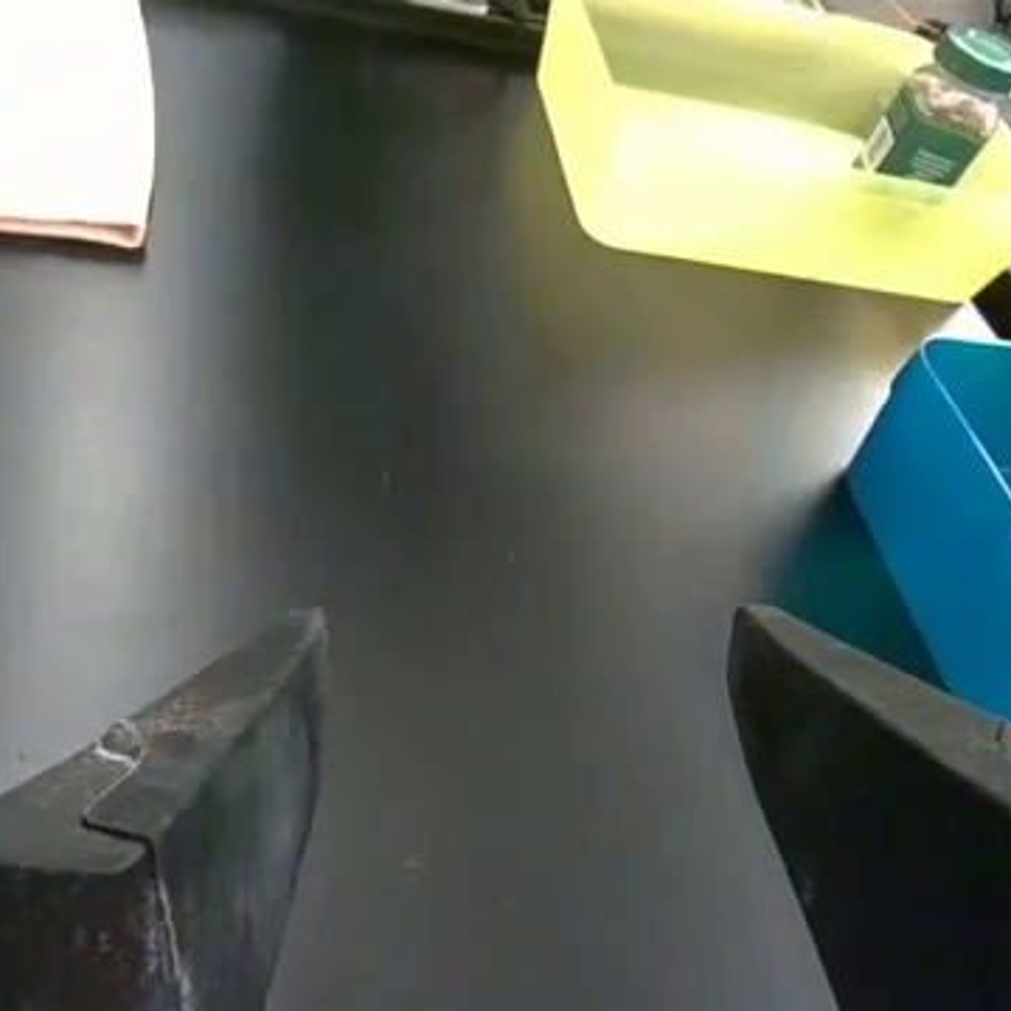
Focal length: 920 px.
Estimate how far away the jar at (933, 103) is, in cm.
46.5
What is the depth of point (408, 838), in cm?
24.8
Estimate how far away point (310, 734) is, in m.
0.10
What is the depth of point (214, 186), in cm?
40.3
